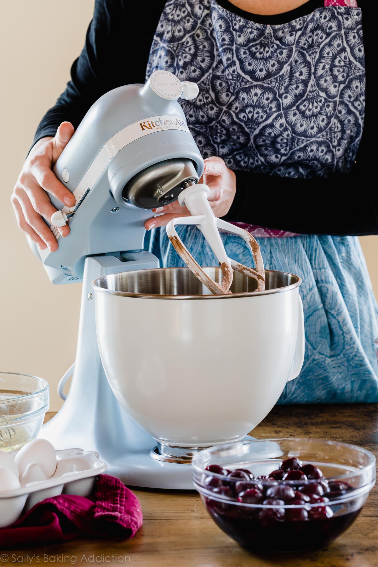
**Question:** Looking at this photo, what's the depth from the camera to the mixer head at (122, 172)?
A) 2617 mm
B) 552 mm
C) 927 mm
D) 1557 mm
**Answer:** C) 927 mm

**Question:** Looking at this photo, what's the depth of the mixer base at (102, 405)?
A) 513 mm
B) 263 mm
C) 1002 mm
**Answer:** C) 1002 mm

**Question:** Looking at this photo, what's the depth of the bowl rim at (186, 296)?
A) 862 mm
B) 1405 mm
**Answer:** A) 862 mm

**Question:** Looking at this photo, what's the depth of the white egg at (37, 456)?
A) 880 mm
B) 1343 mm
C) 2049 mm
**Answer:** A) 880 mm

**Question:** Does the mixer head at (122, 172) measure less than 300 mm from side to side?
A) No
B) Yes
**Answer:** B) Yes

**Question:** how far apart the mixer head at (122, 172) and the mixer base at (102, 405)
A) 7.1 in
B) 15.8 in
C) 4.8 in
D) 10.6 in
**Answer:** D) 10.6 in

